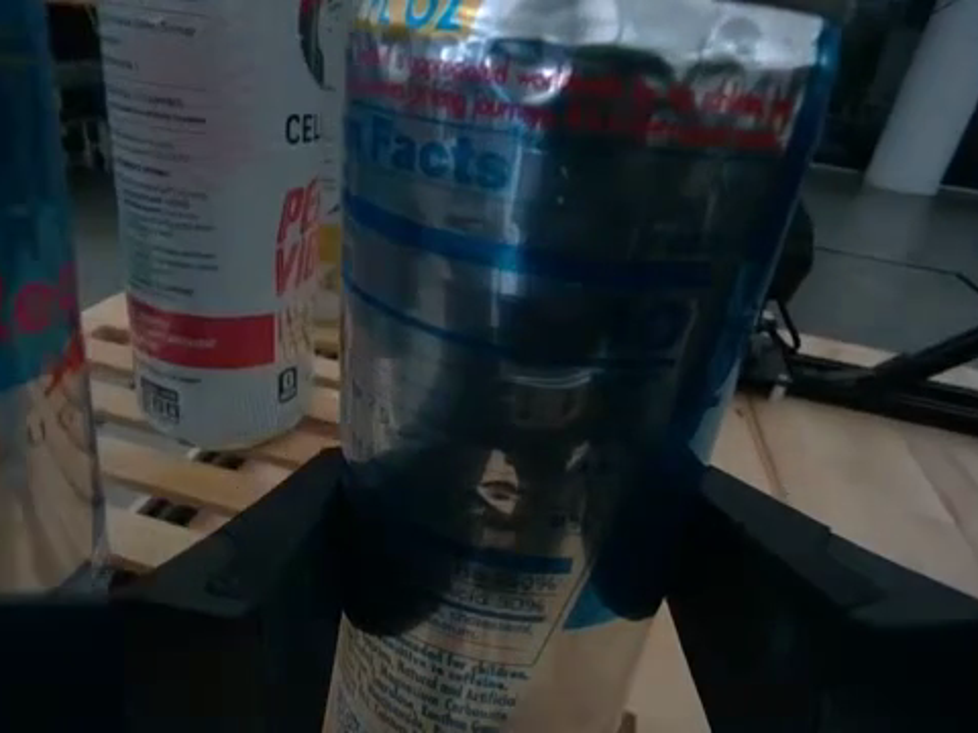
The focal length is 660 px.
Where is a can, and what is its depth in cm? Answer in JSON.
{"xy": [212, 62], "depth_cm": 15.2}
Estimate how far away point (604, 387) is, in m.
0.069
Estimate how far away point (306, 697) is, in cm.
7.5
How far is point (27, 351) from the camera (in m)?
0.112
